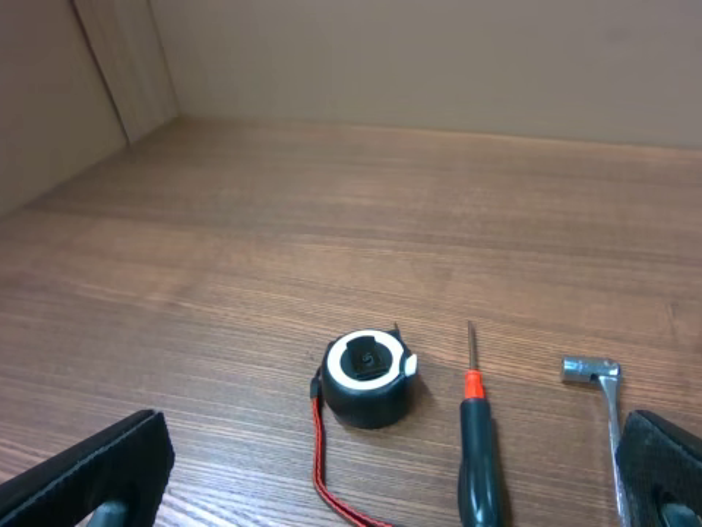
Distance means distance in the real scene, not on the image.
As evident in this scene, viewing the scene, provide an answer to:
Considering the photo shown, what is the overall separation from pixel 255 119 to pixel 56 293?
1.255ft

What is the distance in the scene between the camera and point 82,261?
445 mm

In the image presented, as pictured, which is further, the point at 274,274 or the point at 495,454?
the point at 274,274

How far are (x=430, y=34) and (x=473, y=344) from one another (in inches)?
15.65

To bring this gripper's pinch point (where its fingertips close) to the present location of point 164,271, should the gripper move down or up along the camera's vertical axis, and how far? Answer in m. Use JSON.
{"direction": "up", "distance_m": 0.027}

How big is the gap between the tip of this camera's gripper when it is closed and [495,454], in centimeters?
16.9

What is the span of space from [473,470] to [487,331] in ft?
0.384

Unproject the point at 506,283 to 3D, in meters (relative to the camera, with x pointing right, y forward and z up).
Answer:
(0.122, 0.361, -0.015)

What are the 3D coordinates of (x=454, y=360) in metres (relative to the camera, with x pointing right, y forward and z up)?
(0.068, 0.306, -0.064)

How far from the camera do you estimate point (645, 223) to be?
0.406m

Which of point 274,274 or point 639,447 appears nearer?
point 639,447

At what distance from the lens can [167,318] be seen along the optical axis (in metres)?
0.371

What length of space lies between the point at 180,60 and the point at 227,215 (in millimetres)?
330

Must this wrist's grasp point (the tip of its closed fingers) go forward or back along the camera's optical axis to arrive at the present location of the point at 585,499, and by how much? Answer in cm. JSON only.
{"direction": "forward", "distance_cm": 13.1}

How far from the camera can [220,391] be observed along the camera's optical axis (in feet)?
1.012

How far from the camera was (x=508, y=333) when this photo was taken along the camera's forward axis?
32.1 cm

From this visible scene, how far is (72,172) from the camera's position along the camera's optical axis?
59.1 cm

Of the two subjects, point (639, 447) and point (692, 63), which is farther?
point (692, 63)

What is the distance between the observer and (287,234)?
17.56 inches

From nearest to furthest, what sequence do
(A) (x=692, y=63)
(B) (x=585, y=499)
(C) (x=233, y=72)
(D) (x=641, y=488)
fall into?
(D) (x=641, y=488), (B) (x=585, y=499), (A) (x=692, y=63), (C) (x=233, y=72)

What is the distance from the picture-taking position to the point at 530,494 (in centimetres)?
23.2

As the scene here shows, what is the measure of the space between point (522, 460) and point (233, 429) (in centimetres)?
16.5

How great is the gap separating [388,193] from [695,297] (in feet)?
0.949

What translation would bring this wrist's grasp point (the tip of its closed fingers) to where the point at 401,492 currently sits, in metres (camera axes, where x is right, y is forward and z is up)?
(0.017, 0.147, -0.084)

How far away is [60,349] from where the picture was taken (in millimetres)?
357

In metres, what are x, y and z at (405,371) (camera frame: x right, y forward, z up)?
(0.031, 0.263, -0.060)

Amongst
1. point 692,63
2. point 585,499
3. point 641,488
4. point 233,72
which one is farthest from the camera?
point 233,72
